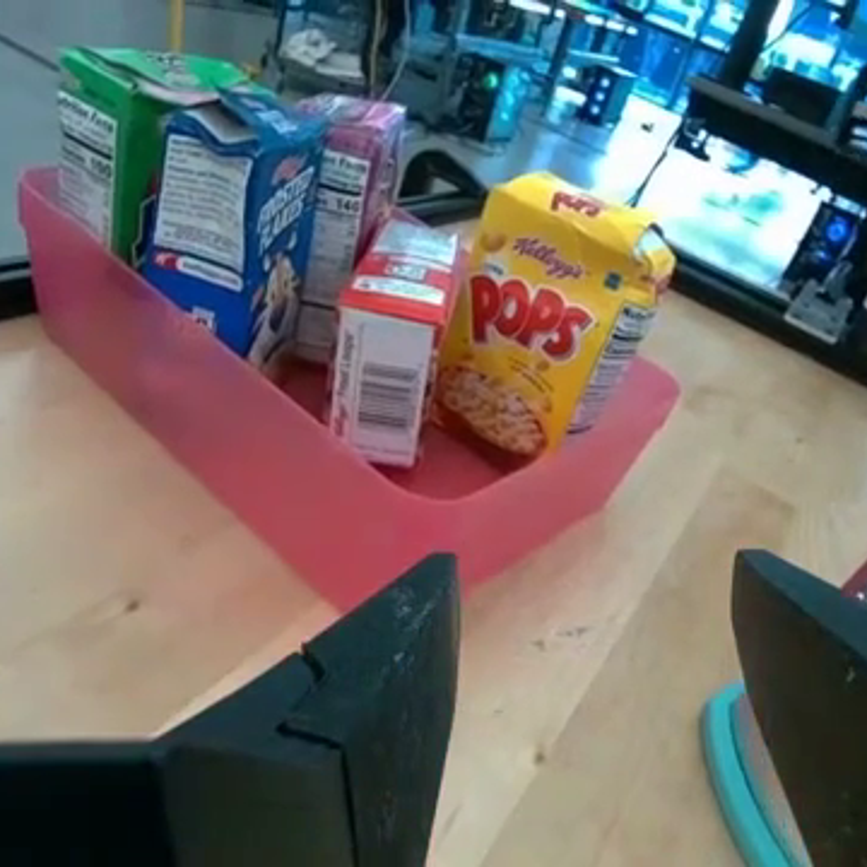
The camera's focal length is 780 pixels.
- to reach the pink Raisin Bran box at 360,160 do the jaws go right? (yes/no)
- No.
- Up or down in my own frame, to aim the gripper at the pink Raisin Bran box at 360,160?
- Go up.
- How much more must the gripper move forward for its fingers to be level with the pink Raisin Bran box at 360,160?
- Around 26.1 centimeters forward.
